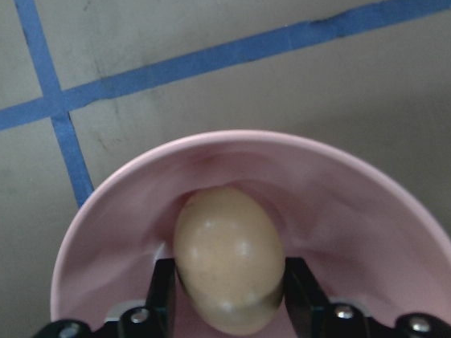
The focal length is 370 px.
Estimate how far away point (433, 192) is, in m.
0.152
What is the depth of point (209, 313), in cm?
13.8
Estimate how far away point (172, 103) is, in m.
0.167
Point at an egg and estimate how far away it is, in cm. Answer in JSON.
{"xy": [227, 243], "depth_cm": 13.7}
